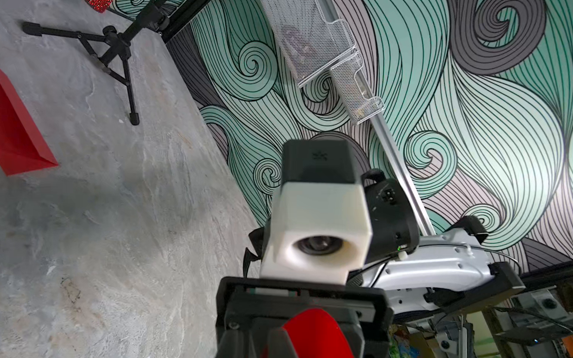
Of the surface at (468, 147) and the surface at (20, 183), the one sitting further away is the surface at (468, 147).
The range from the camera to the surface at (188, 33) is 761 mm.
In this image, the depth of the surface at (103, 189) is roughly 353 mm.
The surface at (83, 157) sits 345 mm from the camera.
Of the two, the surface at (523, 55) and the surface at (161, 342), the farther is the surface at (523, 55).
Taking depth into account, the surface at (20, 183) and the surface at (83, 157) are 91 mm apart.
